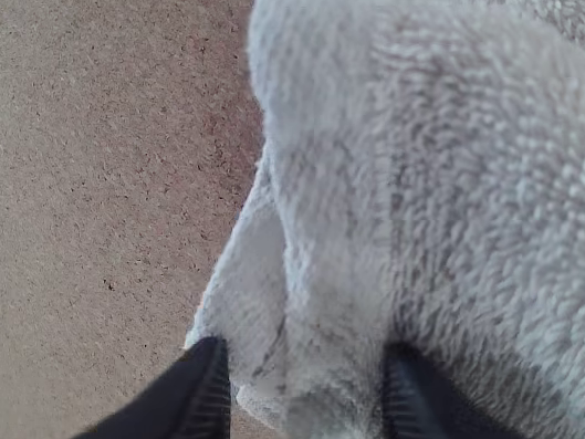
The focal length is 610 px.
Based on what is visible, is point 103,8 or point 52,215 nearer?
point 103,8

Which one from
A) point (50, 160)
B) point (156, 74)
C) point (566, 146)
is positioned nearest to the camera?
point (566, 146)

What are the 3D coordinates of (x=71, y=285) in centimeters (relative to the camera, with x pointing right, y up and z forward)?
(-6.3, -1.9, 16.3)

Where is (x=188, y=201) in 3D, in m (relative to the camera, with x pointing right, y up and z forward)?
(-0.024, 0.004, 0.140)

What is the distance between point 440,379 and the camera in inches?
2.94

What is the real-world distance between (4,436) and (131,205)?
130 millimetres

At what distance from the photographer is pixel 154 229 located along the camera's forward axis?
14.6 cm

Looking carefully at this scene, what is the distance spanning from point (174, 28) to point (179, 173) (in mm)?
34

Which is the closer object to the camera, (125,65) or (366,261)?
(366,261)

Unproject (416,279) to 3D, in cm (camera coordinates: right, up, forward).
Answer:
(1.9, -0.9, 9.1)

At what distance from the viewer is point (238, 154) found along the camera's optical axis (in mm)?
132

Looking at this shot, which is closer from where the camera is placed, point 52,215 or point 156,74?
point 156,74

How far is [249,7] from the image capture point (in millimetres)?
123

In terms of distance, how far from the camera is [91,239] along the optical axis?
0.155 metres

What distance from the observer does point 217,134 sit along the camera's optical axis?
133 millimetres

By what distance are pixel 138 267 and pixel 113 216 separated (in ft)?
0.048

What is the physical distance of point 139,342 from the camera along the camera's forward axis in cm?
15.6

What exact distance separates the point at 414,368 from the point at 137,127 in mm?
92

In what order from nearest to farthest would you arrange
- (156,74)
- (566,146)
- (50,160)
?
(566,146) → (156,74) → (50,160)

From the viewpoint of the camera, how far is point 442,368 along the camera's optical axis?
9.2 centimetres

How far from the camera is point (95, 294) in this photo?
0.523 feet

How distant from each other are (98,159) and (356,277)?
3.33 inches

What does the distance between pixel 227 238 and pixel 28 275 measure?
3.01 inches
